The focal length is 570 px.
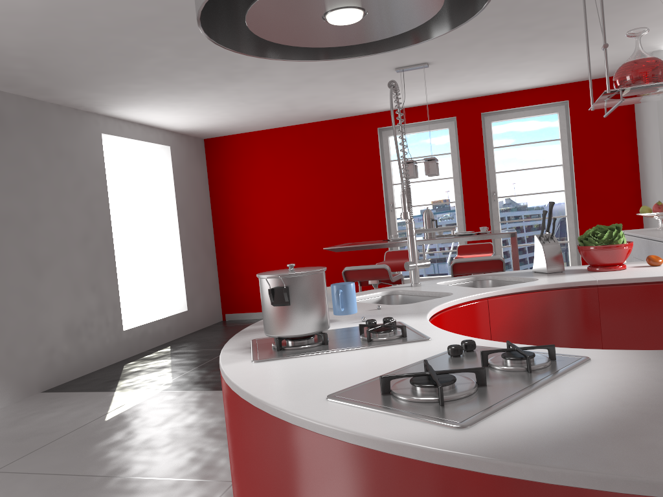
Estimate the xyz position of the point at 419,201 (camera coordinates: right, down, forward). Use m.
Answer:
(1.15, -0.61, 7.45)

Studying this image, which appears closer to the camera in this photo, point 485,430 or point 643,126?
point 485,430

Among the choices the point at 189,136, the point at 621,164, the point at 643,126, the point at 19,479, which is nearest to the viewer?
the point at 19,479

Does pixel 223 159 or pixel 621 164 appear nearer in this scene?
pixel 621 164

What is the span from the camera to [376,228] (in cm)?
750

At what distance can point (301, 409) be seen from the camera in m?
1.00

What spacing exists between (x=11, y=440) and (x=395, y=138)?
10.5 ft

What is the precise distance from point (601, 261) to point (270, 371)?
180 centimetres

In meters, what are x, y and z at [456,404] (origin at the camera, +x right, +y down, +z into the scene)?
(0.20, 0.25, 0.93)

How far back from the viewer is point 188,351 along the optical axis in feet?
20.3

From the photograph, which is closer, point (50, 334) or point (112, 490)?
point (112, 490)

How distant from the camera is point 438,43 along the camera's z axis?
471cm

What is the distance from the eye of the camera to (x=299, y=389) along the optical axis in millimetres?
1125

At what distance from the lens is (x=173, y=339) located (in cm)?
701

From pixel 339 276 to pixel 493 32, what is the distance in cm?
396

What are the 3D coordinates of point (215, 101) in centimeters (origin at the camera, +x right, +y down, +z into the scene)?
(-121, -153, 598)

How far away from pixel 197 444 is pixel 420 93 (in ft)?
15.3

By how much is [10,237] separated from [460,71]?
4.39 meters

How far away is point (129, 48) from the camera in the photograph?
4122mm

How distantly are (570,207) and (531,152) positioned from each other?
0.81 m

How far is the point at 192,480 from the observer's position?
2.86 meters

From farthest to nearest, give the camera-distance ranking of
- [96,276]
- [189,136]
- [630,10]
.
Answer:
[189,136]
[96,276]
[630,10]

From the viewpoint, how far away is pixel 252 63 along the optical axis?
187 inches
